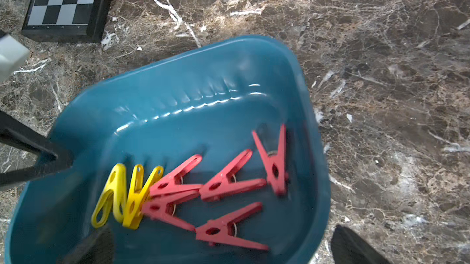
Query: Which piece, left or right, would the red clothespin located at (216, 232) land in if the picture were sliced top to bottom at a point between the red clothespin located at (216, 232) and the yellow clothespin located at (113, 198)?
(A) right
(B) left
Result: (A)
Query: Which way would a fan aimed from the yellow clothespin located at (113, 198) at the red clothespin located at (216, 232) push the air, right or left as seen by the camera?
(A) left
(B) right
Result: (B)
Query: Reading the picture as a north-up map, is the red peg located at (273, 162) further south than the red clothespin located at (216, 232)?
(A) no
(B) yes
Result: (A)
